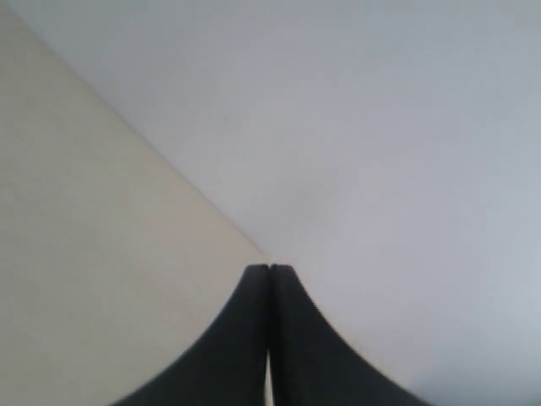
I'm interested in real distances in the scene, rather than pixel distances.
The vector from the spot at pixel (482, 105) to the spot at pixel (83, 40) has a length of sixty-one centimetres.
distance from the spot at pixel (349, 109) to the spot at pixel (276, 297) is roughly fifty-nine centimetres
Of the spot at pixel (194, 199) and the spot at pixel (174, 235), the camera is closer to the spot at pixel (174, 235).
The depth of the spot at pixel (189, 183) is seventy-three centimetres.
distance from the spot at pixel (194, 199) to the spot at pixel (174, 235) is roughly fourteen centimetres
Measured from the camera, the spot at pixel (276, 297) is ten centimetres away.
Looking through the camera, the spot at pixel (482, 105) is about sixty-six centimetres away.
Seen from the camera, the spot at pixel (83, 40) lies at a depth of fifty-nine centimetres.
